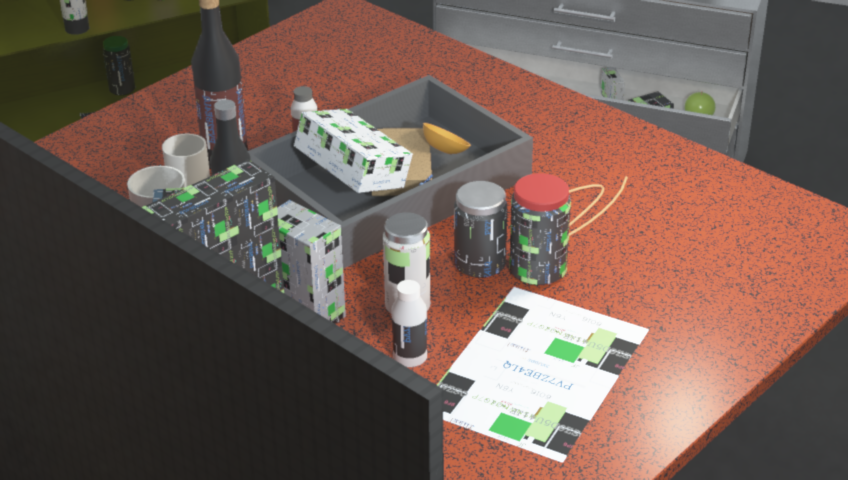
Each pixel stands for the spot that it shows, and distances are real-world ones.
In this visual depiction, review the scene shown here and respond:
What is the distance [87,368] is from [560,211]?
695 millimetres

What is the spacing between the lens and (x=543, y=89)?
2.663 meters

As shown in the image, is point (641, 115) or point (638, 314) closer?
point (638, 314)

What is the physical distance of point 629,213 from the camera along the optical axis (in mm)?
2356

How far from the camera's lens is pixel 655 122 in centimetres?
346.2

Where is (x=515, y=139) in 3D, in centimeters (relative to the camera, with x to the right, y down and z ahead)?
(14.6, -16.1, 241.6)

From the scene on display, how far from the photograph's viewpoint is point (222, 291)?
1.557 m

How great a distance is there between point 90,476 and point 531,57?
199.0 cm

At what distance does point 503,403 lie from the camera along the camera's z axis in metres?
2.007

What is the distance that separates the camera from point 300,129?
2.375 metres

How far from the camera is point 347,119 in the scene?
94.01 inches

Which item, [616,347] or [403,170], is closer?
[616,347]

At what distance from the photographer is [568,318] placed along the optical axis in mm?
2149

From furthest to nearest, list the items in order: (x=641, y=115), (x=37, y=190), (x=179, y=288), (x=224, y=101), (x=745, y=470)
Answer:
(x=641, y=115)
(x=745, y=470)
(x=224, y=101)
(x=37, y=190)
(x=179, y=288)

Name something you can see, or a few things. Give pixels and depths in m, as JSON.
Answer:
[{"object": "bottle", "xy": [216, 75], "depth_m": 2.358}]

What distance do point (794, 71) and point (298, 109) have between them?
2.090 metres

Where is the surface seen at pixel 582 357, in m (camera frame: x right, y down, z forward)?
(0.218, 0.162, 2.081)

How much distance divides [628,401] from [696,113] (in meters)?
1.539
